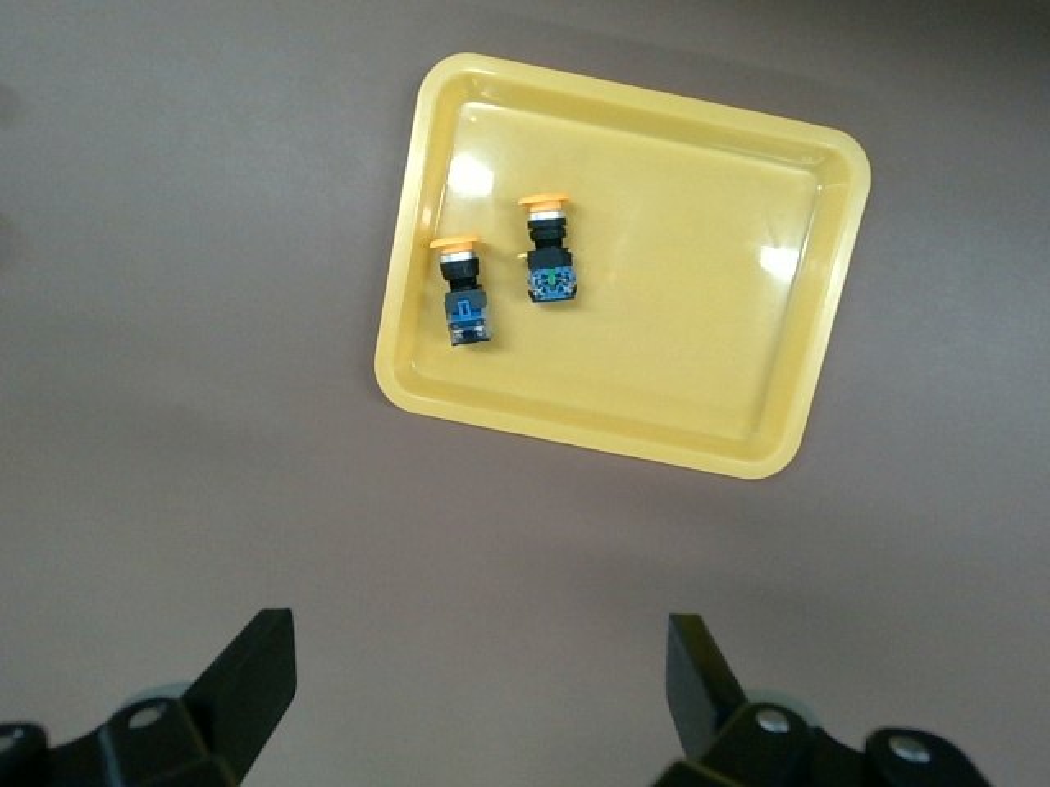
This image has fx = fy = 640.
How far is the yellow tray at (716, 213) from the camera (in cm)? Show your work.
Real span: about 33.5 cm
Edge pixels: (397, 223), (834, 312)
Span in pixels = sqrt((834 - 397)^2 + (312 - 223)^2) = 446 px
Distance from the camera = focal length * real span / span in pixels = 640 * 33.5 / 446 = 48.1 cm
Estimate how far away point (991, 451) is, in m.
0.51
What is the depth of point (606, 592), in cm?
53.7
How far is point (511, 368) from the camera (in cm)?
51.1
